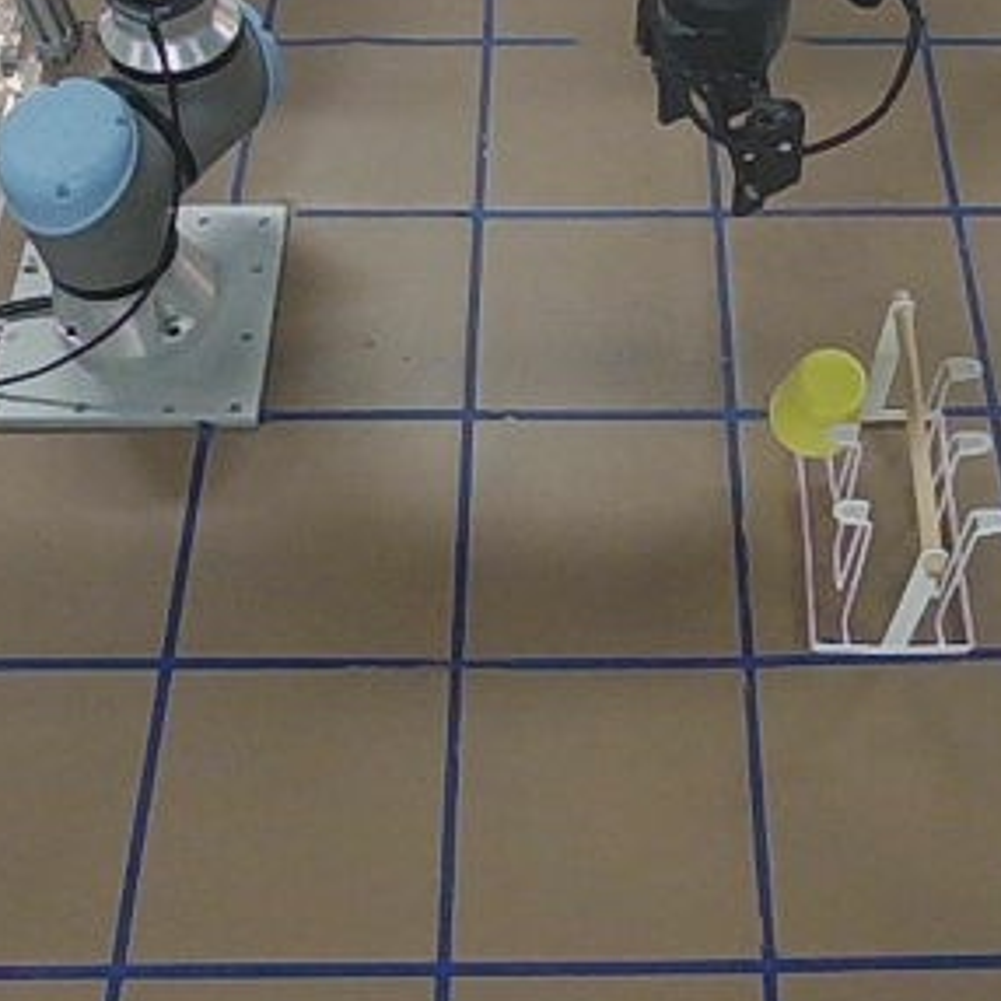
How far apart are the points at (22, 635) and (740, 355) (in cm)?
67.5
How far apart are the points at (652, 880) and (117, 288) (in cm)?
66.6
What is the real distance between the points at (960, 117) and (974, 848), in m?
0.766
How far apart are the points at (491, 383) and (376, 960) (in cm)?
51.3
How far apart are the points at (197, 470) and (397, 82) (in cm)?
50.5
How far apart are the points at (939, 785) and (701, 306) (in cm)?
49.5
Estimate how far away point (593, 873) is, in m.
0.979
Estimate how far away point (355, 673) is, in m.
1.058
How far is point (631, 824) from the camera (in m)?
0.997
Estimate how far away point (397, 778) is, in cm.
101.6
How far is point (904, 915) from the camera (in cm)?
95.9
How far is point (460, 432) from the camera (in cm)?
117.3
